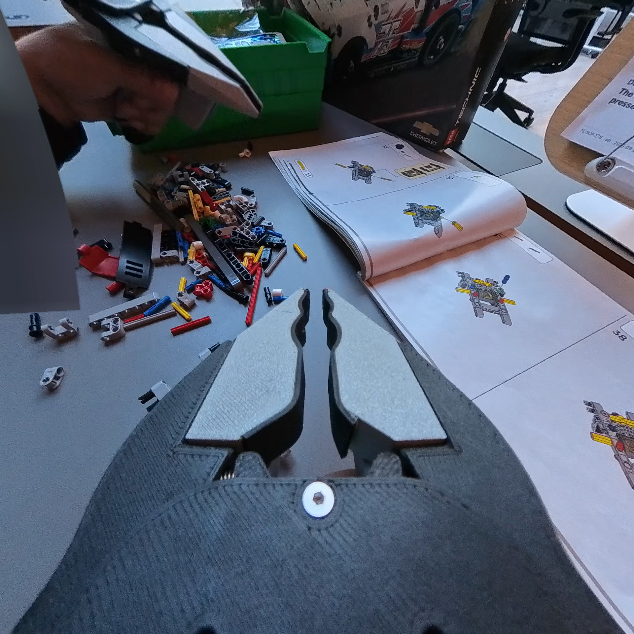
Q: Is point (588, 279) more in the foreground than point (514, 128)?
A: Yes.
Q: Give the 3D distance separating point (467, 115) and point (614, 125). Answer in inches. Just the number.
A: 7.2
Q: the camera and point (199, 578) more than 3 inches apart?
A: No.
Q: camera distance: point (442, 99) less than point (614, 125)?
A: No.
